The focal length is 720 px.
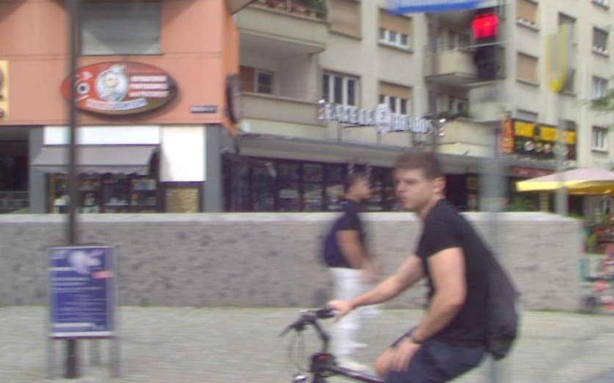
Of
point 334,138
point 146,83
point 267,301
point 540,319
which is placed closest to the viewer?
point 540,319

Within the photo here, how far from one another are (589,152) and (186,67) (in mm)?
30622

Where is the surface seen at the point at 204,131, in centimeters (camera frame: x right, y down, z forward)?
(-265, -148, 1845)

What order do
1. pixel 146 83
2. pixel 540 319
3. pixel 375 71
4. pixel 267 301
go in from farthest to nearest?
pixel 375 71 > pixel 146 83 > pixel 267 301 > pixel 540 319

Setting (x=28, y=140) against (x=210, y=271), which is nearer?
(x=210, y=271)

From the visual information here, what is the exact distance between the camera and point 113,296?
693cm

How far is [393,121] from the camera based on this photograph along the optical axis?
86.8ft

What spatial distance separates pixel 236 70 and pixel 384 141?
9.36 metres

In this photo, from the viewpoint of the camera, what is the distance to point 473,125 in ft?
101

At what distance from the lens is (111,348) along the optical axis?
8309 mm

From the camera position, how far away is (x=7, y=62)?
60.4 ft

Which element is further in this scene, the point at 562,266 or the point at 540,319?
the point at 562,266

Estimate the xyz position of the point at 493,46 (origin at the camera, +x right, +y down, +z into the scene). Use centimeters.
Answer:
(136, -102, 542)

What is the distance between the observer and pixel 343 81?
27602 mm

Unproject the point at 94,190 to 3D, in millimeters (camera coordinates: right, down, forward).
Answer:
(-5509, -31, 18426)

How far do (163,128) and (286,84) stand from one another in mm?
9381

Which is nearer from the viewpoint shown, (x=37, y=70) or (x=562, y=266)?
(x=562, y=266)

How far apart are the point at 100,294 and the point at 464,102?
93.1 ft

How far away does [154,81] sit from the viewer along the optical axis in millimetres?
18186

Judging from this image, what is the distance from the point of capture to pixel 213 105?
723 inches

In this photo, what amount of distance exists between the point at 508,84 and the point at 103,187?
48.1ft

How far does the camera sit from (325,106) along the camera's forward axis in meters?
25.1

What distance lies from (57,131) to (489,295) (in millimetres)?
17236
